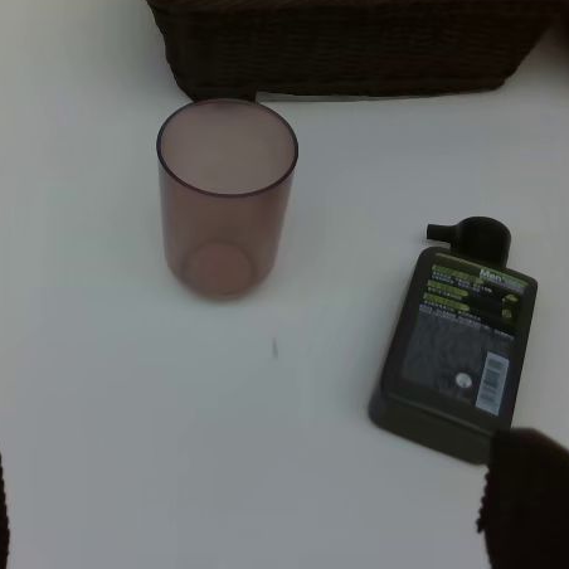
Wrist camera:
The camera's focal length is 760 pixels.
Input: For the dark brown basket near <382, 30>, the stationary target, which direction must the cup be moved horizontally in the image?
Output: right
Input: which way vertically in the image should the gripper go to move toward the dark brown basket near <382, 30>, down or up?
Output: up
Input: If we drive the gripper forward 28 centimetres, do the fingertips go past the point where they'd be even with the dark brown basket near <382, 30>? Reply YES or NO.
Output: NO
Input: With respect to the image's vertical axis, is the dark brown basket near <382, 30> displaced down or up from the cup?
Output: up
